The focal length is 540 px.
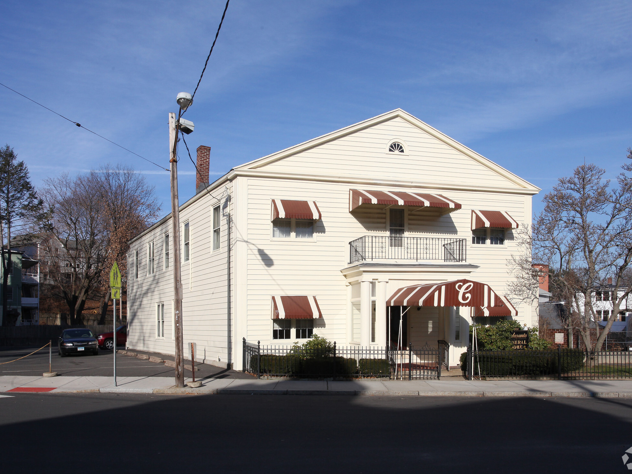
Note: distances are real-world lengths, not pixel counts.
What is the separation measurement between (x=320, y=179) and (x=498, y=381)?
921 centimetres

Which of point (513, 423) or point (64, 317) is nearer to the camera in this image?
point (513, 423)

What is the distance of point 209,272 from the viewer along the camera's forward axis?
842 inches

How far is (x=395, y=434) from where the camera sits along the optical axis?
9.33m

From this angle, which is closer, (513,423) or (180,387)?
(513,423)

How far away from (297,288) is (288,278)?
465 mm

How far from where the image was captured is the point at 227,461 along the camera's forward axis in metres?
7.36

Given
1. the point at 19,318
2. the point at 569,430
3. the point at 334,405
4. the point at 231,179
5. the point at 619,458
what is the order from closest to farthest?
the point at 619,458 < the point at 569,430 < the point at 334,405 < the point at 231,179 < the point at 19,318

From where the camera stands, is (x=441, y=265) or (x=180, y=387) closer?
(x=180, y=387)

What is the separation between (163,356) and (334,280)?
10343 millimetres

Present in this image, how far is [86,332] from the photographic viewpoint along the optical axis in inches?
1131

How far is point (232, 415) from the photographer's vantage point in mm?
11146

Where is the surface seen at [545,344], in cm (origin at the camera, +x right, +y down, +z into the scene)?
(838, 393, 1975)

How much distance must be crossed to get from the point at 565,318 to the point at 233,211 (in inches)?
653

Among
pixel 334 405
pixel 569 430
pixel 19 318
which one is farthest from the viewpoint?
pixel 19 318

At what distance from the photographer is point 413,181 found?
2135 centimetres

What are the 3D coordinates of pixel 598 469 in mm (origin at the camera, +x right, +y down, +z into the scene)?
(3739, 3076, 7148)

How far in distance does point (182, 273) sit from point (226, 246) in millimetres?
5778

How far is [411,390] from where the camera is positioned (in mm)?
14973

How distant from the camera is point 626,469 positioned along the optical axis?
23.7 feet

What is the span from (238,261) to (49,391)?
6.92 meters

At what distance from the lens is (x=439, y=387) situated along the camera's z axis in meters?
15.6

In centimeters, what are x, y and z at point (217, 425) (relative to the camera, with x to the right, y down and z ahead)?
(-181, 347, 999)
